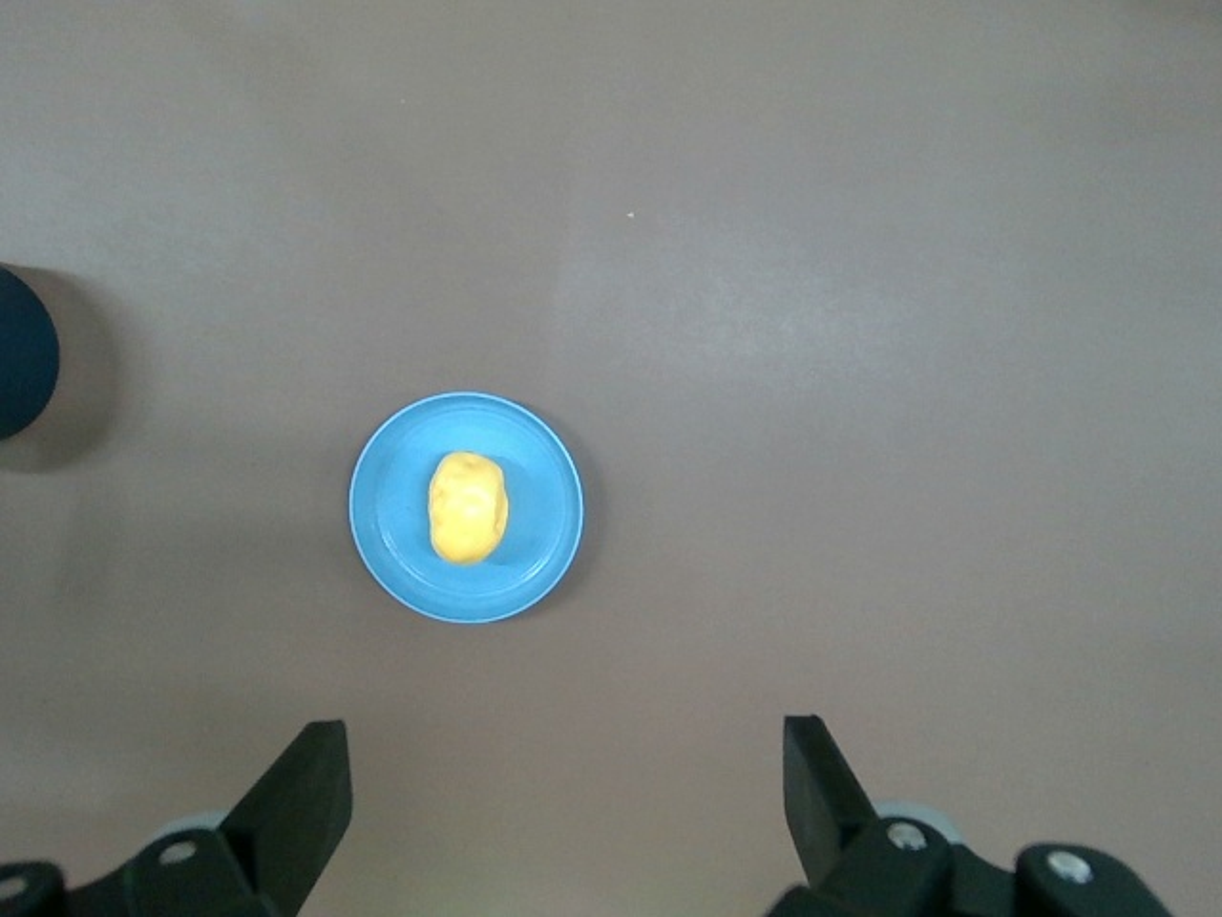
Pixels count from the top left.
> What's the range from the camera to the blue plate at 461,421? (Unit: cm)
62.9 cm
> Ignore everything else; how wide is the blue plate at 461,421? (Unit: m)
0.198 m
